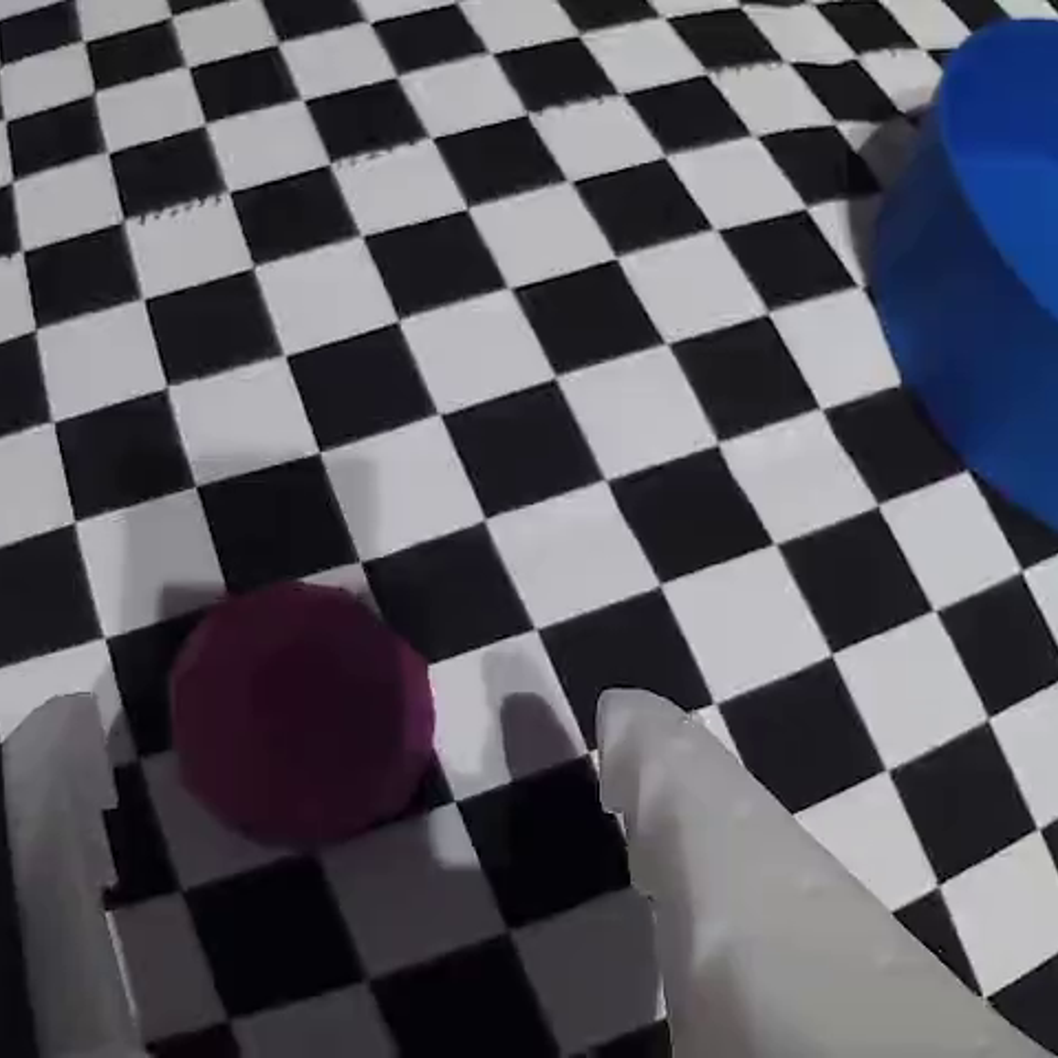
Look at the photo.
> open gripper how much for the pink ball?
3.3 cm.
> Which is at a greater distance from the camera, the pink ball or the checkered mat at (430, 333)?
The checkered mat.
